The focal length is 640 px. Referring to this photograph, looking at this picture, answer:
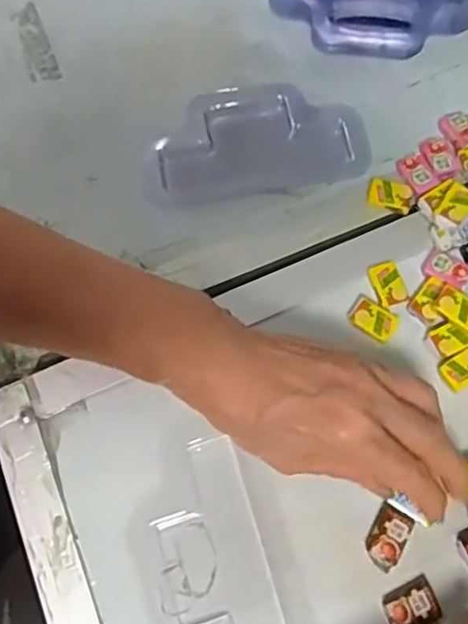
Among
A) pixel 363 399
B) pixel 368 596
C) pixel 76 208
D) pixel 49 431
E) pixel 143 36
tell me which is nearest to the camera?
pixel 363 399

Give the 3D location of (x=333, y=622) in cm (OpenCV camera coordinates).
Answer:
(5.0, 15.5, 32.2)

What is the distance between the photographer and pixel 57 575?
1.107ft

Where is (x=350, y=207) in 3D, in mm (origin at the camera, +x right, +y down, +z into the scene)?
(73, -65, 390)

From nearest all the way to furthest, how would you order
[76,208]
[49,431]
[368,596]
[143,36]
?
[368,596] → [49,431] → [76,208] → [143,36]

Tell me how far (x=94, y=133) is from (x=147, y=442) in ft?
0.675

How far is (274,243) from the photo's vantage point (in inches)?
15.31

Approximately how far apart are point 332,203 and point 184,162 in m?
0.098

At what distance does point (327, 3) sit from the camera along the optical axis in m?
0.401

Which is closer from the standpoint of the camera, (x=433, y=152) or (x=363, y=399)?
(x=363, y=399)

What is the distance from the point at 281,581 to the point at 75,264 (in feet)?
0.623

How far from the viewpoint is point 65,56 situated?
0.449 m

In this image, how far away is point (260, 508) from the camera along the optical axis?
13.45 inches

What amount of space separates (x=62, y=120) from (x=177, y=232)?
0.388 feet

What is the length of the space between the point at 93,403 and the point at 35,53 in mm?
256

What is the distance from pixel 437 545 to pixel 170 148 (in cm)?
28.0

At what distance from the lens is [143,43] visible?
44.4cm

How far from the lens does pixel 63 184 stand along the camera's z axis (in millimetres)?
410

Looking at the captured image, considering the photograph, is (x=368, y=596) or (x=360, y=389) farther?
(x=368, y=596)

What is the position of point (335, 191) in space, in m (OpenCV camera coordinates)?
(0.064, -0.076, 0.393)

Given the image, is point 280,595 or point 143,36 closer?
point 280,595

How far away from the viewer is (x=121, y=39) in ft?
1.470

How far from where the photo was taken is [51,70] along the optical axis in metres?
0.442
